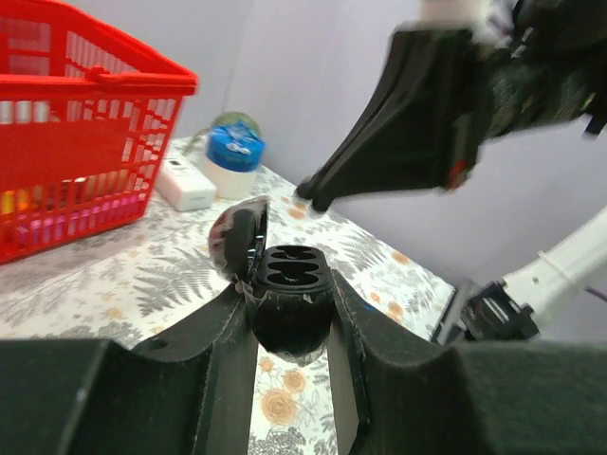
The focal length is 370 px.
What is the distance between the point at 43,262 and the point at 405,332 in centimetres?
50.9

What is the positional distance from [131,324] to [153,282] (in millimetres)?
77

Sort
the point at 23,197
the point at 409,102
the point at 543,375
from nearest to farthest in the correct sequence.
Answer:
the point at 543,375
the point at 409,102
the point at 23,197

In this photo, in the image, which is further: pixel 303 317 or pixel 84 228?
pixel 84 228

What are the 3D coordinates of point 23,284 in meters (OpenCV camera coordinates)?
(-0.316, 0.062, 0.426)

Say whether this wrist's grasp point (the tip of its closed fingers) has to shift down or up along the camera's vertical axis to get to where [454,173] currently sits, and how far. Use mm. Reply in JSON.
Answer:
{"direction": "up", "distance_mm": 55}

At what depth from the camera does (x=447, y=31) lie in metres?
0.21

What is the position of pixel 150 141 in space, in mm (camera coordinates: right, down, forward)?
(-196, -120, 498)

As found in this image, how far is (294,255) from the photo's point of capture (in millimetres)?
136

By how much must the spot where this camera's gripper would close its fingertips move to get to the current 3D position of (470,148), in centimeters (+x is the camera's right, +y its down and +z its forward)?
(11.1, -7.0, 8.3)

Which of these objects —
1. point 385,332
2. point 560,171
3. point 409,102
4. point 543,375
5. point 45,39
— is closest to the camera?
point 543,375

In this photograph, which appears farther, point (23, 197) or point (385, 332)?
point (23, 197)

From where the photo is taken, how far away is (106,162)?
0.46 meters

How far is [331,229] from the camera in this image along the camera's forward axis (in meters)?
0.78

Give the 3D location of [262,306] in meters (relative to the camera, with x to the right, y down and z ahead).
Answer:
(-0.009, 0.021, 0.102)

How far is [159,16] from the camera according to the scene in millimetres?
727

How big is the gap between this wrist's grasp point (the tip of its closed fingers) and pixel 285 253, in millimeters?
18

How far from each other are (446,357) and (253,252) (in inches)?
3.23

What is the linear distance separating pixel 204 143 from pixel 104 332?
58.9 cm

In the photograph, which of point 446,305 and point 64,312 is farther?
point 446,305

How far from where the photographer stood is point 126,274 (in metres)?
0.49

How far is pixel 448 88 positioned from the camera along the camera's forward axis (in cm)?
22.0

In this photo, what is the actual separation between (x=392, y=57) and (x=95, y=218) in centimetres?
43.7

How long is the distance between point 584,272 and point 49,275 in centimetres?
65.2

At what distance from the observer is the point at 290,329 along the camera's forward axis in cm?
10.3

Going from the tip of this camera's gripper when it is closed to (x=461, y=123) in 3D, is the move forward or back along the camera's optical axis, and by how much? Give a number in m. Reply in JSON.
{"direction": "forward", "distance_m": 0.077}

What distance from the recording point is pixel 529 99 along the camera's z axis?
0.24 meters
